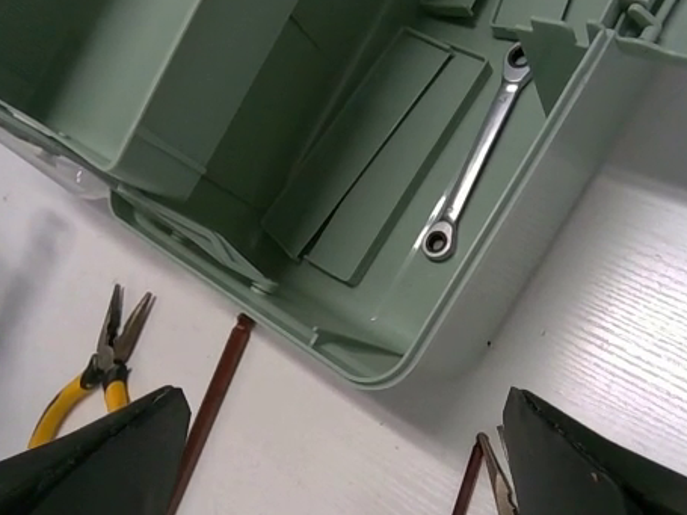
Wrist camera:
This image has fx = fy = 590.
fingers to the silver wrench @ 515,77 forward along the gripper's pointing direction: 25.2 cm.
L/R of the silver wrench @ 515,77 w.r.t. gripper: Right.
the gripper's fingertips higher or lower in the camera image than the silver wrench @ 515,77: Lower.
